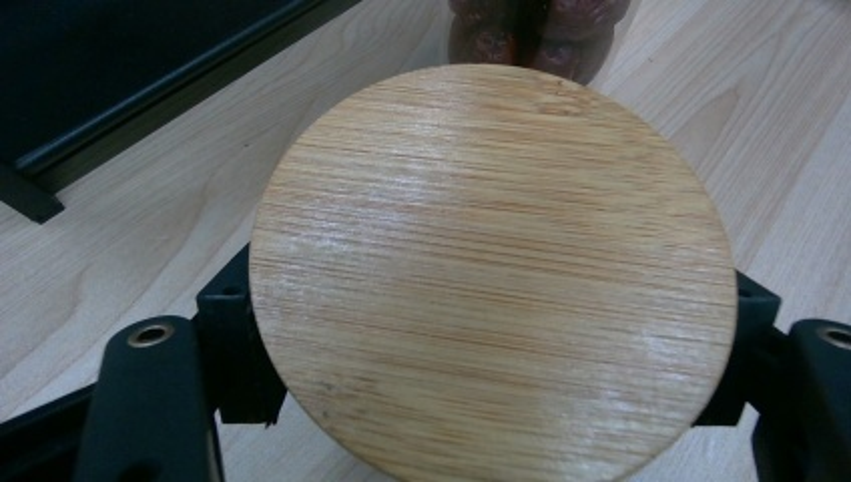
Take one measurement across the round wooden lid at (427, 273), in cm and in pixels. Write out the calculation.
Physical span ≈ 7.0 cm
Endpoints: (249, 273), (733, 273)
Apparent span = 733 - 249 = 484 px
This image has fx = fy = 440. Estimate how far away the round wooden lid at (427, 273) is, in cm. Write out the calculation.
Distance from the camera = focal length · physical span / apparent span = 440 · 7.0 / 484 = 6.4 cm
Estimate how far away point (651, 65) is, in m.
0.21
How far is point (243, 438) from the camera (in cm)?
13.6
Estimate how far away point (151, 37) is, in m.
0.21
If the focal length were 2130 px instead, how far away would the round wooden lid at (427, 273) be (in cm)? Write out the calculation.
Distance from the camera = focal length · physical span / apparent span = 2130 · 7.0 / 484 = 30.8 cm
